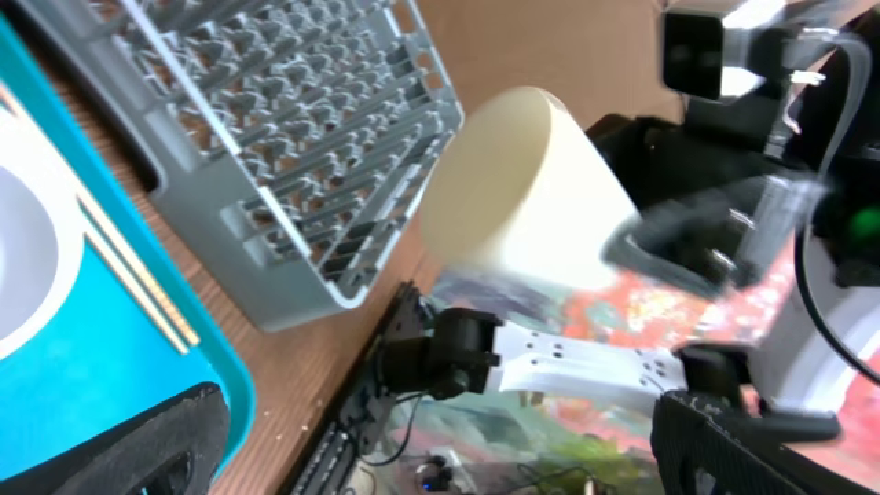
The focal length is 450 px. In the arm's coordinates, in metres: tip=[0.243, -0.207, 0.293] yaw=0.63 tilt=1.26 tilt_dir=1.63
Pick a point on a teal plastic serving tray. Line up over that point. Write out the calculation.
Teal plastic serving tray: at (99, 366)
Going straight down, the gripper lands: left of the picture
Offset right in the picture: about 0.058 m
Offset up in the picture: about 0.052 m
Picture right, in the arm's axes = (cos(yaw), sin(yaw)) = (cos(0.63), sin(0.63)) = (0.808, 0.589)
Picture up, in the arm's axes = (-sin(yaw), cos(yaw)) = (-0.589, 0.808)
Move = offset right * picture right + offset up * picture up = 0.058 * (0.808, 0.589) + 0.052 * (-0.589, 0.808) = (0.016, 0.076) m
Target = tip + move = (0.243, -0.207) + (0.016, 0.076) = (0.259, -0.131) m
Length of the move = sqrt(0.016^2 + 0.076^2) = 0.078 m
Lined up before moving (within 0.02 m)? 0.078 >= 0.02, so no
